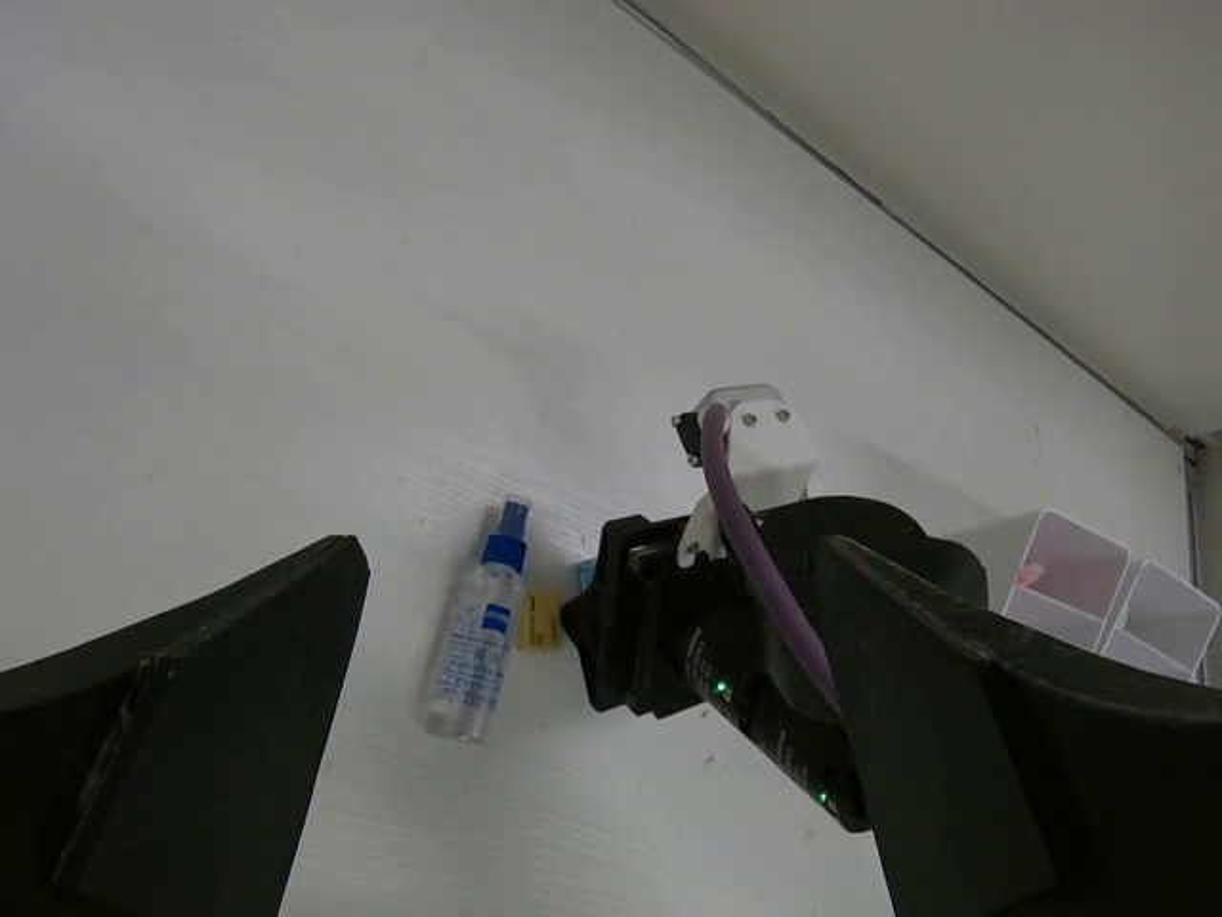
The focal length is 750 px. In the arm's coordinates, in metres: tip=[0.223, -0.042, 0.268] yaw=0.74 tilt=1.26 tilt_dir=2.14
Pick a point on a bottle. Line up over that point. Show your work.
Bottle: at (472, 650)
Spot straight below the gripper: (358, 653)
Gap right in the picture ≈ 0.051 m
Gap up in the picture ≈ 0.001 m
Picture right, in the arm's axes = (cos(yaw), sin(yaw)) = (cos(0.74), sin(0.74)) = (0.738, 0.674)
Picture up, in the arm's axes = (-sin(yaw), cos(yaw)) = (-0.674, 0.738)
Move = gap right × picture right + gap up × picture up = 0.051 × (0.738, 0.674) + 0.001 × (-0.674, 0.738) = (0.037, 0.035) m
Goal = tip + move = (0.223, -0.042) + (0.037, 0.035) = (0.260, -0.007) m
Length of the move = √(0.037² + 0.035²) = 0.051 m
Already lined up (within 0.02 m)? 0.051 ≥ 0.02, so no
